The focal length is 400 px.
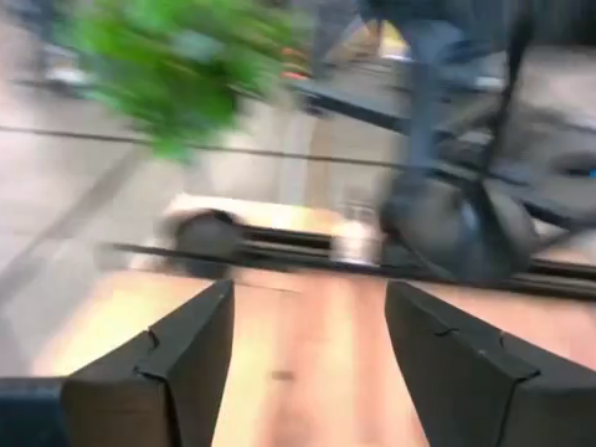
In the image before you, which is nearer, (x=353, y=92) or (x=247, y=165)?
(x=353, y=92)

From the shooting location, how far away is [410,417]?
46.3 cm

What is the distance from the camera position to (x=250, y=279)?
61.6cm

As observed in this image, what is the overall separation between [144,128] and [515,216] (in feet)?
1.817

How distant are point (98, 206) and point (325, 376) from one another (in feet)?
6.786

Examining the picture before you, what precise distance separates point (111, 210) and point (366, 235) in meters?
1.902

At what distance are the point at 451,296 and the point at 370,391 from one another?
23.6 cm

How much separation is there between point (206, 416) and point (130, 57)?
339 mm

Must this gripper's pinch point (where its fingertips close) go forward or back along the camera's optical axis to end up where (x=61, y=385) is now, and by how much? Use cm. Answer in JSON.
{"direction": "back", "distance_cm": 7.6}

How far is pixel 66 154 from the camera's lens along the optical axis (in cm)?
262.0

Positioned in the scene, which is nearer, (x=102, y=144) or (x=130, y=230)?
(x=130, y=230)

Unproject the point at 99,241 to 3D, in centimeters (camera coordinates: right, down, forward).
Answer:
(-99.3, 9.0, 195.9)

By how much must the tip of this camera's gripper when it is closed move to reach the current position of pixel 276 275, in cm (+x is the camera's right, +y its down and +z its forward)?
(-3.9, 6.1, 52.1)

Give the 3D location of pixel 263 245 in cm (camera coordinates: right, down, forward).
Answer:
(-5.9, 3.7, 68.2)

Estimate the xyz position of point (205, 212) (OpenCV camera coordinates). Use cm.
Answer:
(-14.4, -1.6, 62.1)

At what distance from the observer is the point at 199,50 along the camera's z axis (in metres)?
0.342

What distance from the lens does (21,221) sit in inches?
80.50

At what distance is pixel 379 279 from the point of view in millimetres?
645

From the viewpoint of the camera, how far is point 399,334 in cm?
9.8

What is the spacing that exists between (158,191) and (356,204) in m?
1.946

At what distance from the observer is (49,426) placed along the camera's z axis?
35mm

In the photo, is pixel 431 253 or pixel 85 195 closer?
pixel 431 253

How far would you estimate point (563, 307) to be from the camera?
0.639 metres

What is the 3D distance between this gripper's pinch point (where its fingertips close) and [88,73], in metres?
0.332

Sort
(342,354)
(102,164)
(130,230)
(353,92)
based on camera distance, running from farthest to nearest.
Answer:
(102,164)
(130,230)
(353,92)
(342,354)

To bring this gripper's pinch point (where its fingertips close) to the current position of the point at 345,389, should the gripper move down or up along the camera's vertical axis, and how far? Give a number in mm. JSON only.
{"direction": "down", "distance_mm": 179}

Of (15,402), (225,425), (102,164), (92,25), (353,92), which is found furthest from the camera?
(102,164)
